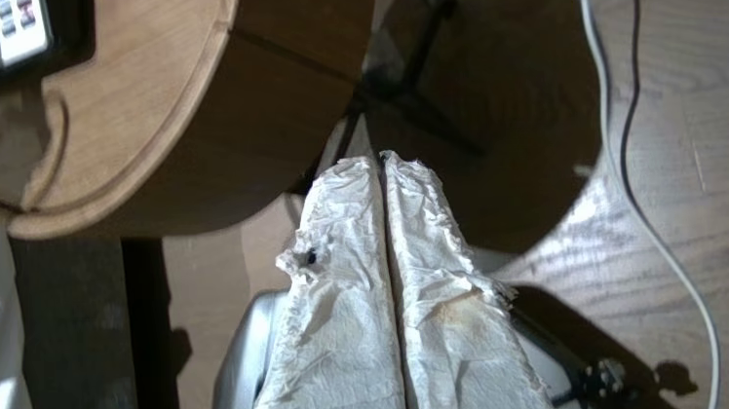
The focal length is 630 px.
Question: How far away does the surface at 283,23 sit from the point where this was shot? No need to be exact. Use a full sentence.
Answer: The camera is separated from the surface at 283,23 by 15 inches.

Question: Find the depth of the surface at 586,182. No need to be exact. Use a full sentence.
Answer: From the lens, the surface at 586,182 is about 34 inches away.

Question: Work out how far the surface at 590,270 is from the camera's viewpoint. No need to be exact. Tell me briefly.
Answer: The scene depth at the surface at 590,270 is 34 inches.

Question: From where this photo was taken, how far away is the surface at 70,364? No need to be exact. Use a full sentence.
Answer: The camera sees the surface at 70,364 at a depth of 37 inches.

